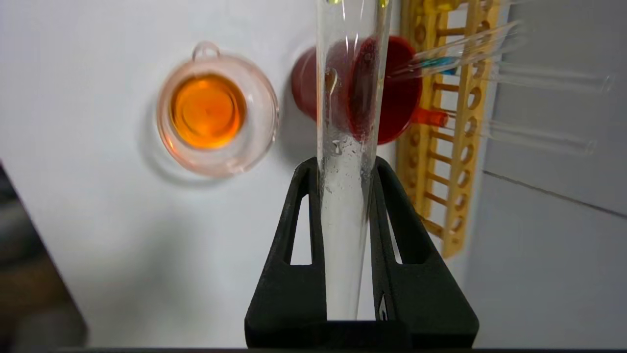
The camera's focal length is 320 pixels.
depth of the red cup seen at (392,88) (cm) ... 27.9
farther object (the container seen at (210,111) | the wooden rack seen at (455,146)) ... wooden rack
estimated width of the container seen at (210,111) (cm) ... 10.3
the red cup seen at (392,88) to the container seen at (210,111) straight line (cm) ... 15.6
